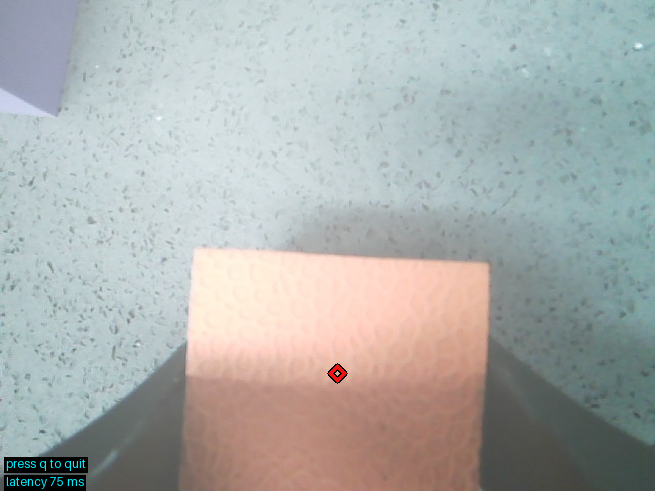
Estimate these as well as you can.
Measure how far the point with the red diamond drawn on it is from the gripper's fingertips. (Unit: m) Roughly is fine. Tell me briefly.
It's 0.03 meters.
